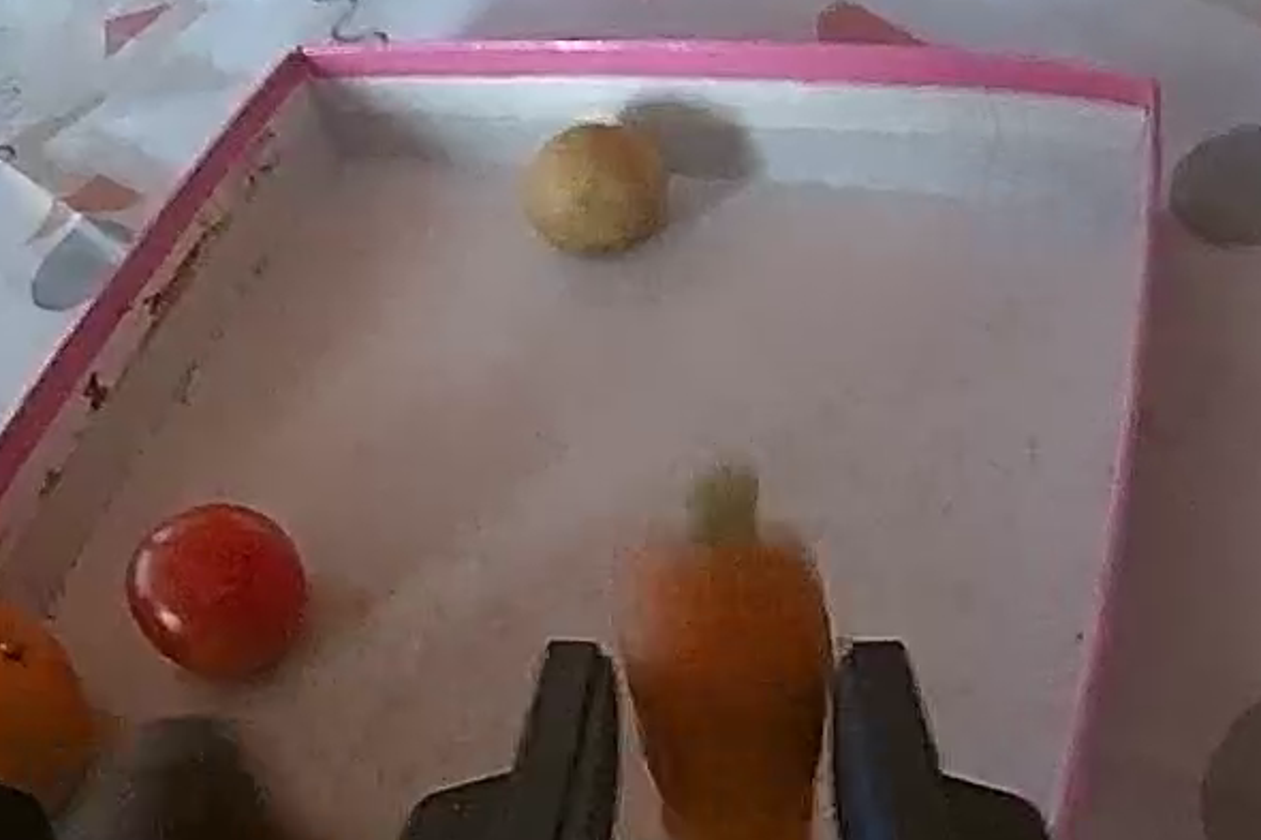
Taking x to grow rightward, would the offset dx = x_centre - x_object for the tomato near (x=221, y=588) be positive or negative?
(A) positive (B) negative
-> A
Should I tell a person facing the camera to turn to their left from the tomato near (x=221, y=588) to find the tan fruit near (x=601, y=182)?
(A) no (B) yes
-> B
In top-left-origin pixel coordinates, would checking whether the y of the tomato near (x=221, y=588) is below the y of the tan fruit near (x=601, y=182) numerically return true?
(A) no (B) yes
-> A
